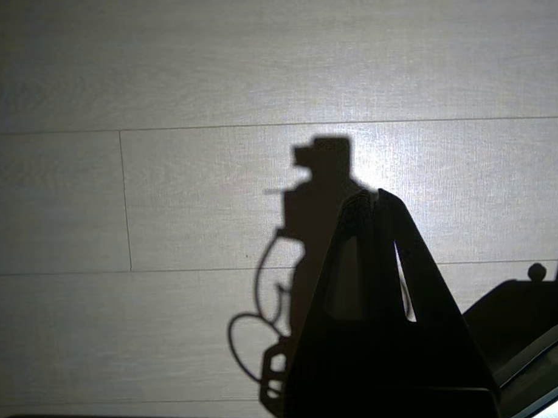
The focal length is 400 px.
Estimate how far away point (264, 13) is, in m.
0.518
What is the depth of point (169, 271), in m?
0.562
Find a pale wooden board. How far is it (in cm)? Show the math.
Pixel: (34, 189)
Edge pixels: (34, 135), (38, 272)
Apparent size = √((38 - 34)² + (272 - 135)²) = 137 px
Actual size ≈ 19.5 cm
Depth = focal length × actual size / apparent size = 400 × 19.5 / 137 = 56.9 cm
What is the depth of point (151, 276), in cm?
56.4
